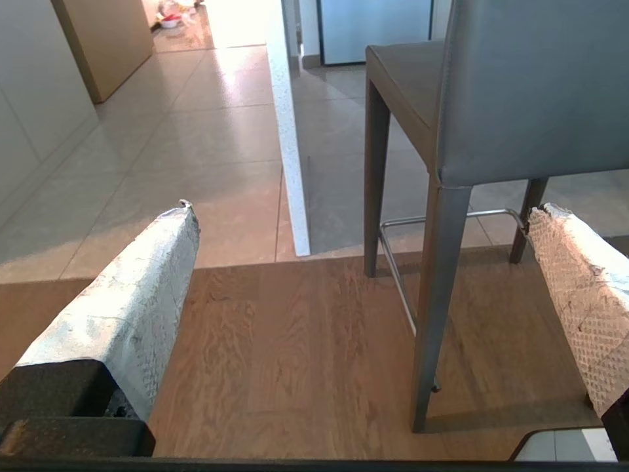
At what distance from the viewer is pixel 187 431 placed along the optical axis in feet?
2.682

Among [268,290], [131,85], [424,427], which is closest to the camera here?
[424,427]

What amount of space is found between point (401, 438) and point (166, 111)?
6.233ft

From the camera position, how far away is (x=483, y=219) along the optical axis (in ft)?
4.044

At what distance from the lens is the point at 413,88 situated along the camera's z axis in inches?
21.86

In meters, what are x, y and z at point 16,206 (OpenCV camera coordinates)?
(-0.989, -0.097, 1.441)

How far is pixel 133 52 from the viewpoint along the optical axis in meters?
2.689

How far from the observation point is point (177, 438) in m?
0.810

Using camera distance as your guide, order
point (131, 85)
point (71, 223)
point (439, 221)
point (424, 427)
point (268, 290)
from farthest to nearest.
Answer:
point (131, 85), point (71, 223), point (268, 290), point (424, 427), point (439, 221)

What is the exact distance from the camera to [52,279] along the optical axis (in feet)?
3.819

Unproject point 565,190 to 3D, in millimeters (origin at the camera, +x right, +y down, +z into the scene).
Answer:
(787, -143, 1309)

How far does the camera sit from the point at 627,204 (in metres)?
1.223

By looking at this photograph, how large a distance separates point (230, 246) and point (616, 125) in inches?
39.17

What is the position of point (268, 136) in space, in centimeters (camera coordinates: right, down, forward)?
(-19.4, -42.4, 182.7)

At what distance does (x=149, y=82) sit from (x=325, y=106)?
118.0cm

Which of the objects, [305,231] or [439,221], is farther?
[305,231]

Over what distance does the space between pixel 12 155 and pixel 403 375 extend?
1.423 metres

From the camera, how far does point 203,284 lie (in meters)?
1.111

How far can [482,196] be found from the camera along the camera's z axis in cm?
133.0

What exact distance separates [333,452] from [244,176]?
1.045 m

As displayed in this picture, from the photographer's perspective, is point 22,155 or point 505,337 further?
point 22,155

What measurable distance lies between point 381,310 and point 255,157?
91.8 cm

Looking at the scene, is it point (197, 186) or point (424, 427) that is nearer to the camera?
point (424, 427)
